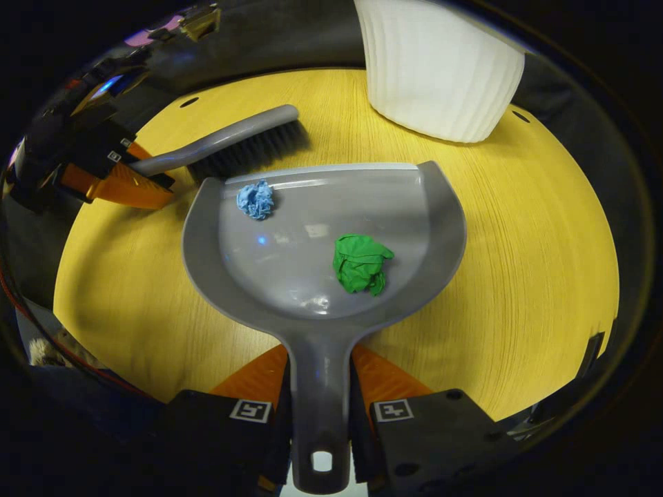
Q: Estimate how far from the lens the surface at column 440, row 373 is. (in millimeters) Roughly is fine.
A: 117 mm
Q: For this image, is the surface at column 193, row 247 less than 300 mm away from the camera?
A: yes
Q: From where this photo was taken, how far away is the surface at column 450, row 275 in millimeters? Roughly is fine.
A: 120 mm
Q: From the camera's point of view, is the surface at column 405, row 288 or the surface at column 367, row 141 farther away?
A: the surface at column 367, row 141
